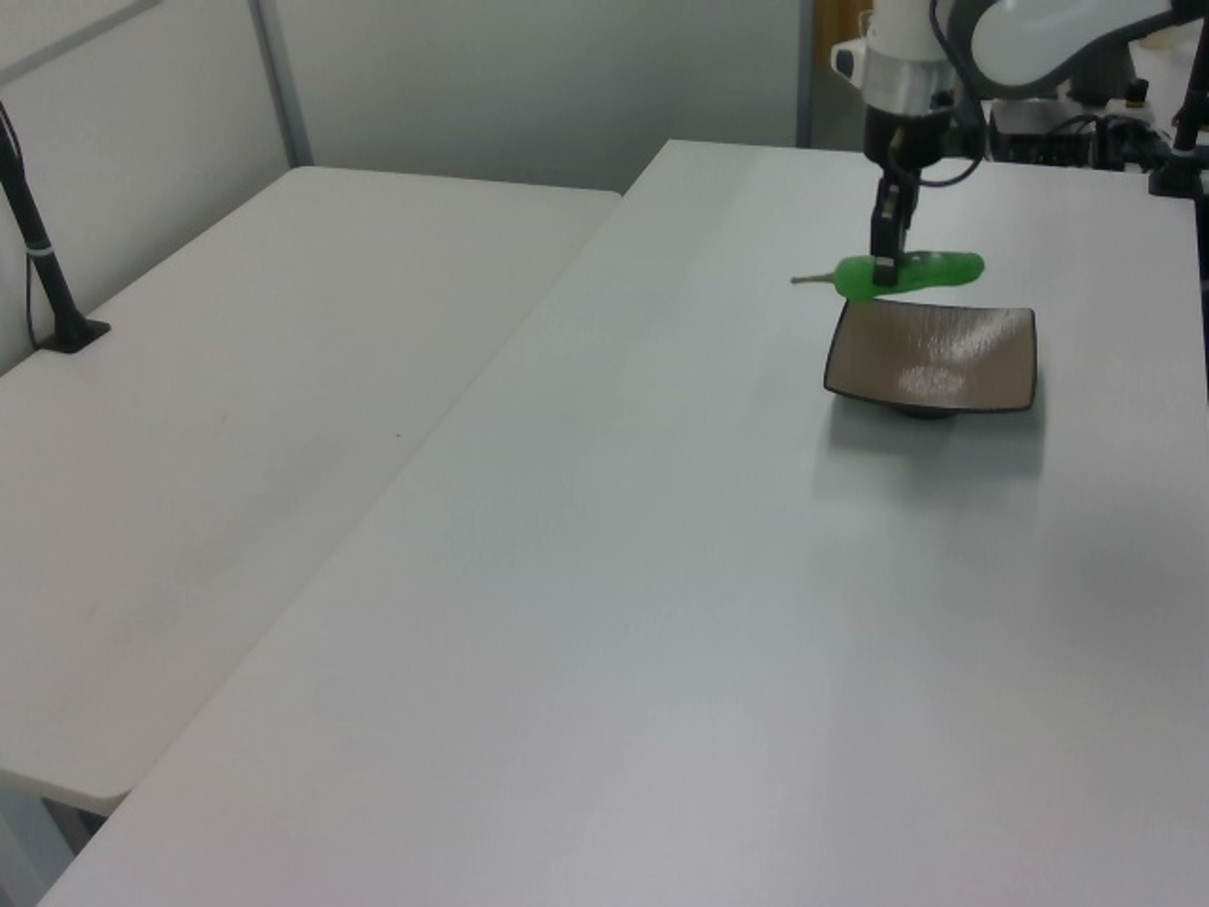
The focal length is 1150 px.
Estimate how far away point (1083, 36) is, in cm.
83.4
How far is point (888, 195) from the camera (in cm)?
105.0
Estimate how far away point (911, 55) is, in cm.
96.4
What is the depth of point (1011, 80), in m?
0.862
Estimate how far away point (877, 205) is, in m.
1.082
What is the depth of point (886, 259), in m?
1.111
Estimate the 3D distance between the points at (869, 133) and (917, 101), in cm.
6.1
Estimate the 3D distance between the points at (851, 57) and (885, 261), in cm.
19.3
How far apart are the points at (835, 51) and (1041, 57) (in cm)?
25.2
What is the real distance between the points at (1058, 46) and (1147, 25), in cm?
6.0
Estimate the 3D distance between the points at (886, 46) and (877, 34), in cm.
1.5
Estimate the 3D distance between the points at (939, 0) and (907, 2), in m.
0.025
